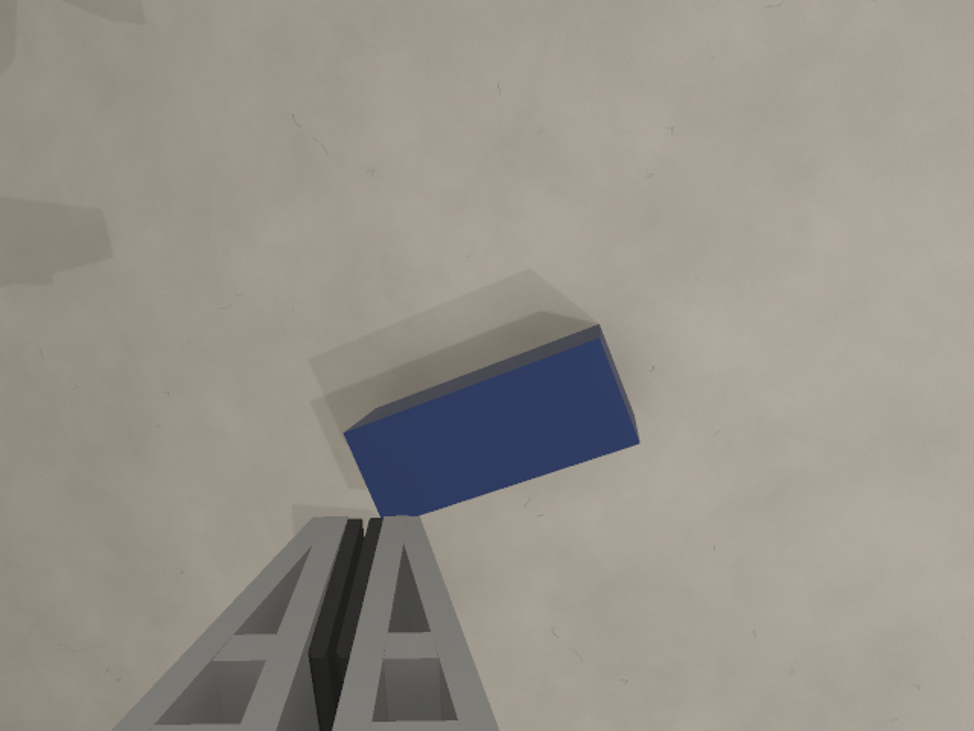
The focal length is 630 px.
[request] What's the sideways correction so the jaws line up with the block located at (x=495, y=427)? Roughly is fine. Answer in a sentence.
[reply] To line the gripper up with the block located at (x=495, y=427), it needs to move 2 cm to the right.
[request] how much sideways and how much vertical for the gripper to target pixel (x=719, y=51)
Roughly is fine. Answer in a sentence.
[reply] Aligning the claw with pixel (x=719, y=51) in the tool frame takes 12 cm to the right and 7 cm up.
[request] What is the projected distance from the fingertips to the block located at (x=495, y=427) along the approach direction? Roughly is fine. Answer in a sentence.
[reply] Counting only the direction the gripper points, the block located at (x=495, y=427) is ahead of the jaw tips by 18 cm.
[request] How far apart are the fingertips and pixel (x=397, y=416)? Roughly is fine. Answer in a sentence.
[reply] From the fingertips, the distance to pixel (x=397, y=416) comes to 20 cm.
